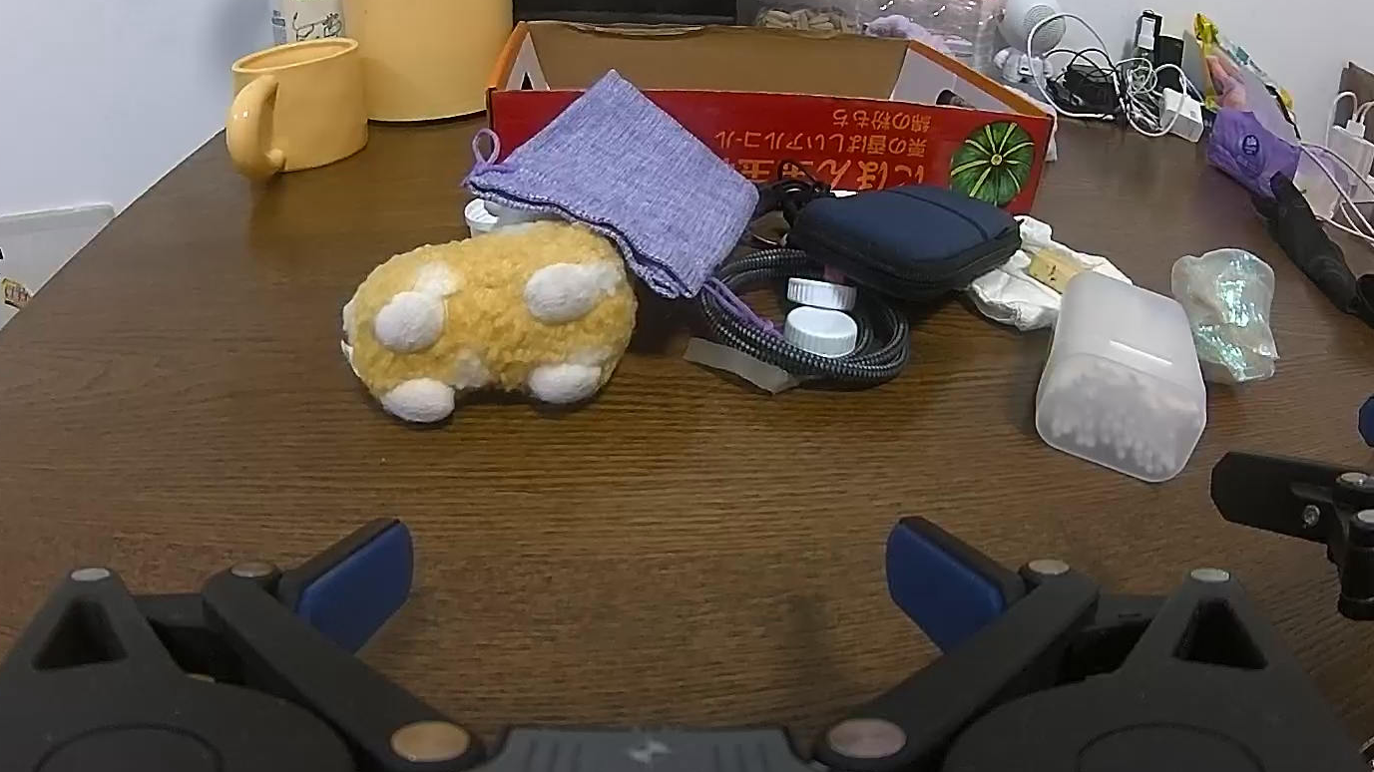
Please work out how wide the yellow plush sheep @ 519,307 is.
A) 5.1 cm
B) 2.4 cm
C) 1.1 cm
A
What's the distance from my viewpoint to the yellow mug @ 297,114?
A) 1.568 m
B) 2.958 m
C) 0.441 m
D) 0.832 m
C
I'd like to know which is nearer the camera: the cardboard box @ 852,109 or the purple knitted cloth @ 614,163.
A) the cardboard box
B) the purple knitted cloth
B
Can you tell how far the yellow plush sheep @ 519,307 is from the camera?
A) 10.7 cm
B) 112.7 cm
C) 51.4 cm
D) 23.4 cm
D
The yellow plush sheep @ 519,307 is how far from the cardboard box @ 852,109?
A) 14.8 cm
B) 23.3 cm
B
